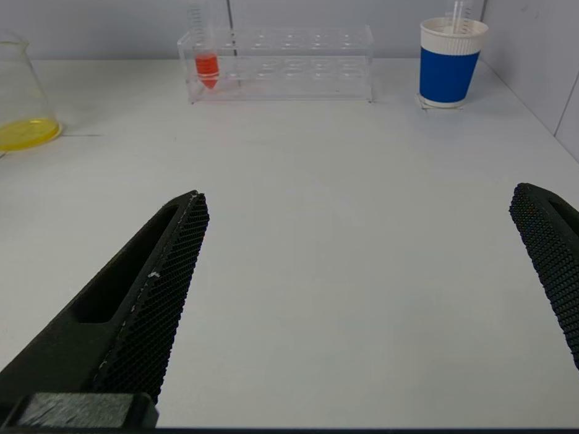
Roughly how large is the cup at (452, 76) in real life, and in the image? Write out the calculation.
Real size ≈ 8.8 cm
Edges: (452, 107), (454, 33)
Apparent size = sqrt((454 - 452)^2 + (107 - 33)^2) = 74 px
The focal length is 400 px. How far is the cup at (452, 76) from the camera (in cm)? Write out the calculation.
Depth = focal length * real size / apparent size = 400 * 8.8 / 74 = 47.6 cm
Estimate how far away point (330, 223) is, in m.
0.333
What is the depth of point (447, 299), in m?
0.271
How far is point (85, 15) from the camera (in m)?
0.625
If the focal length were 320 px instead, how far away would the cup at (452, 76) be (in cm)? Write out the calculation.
Depth = focal length * real size / apparent size = 320 * 8.8 / 74 = 38.1 cm
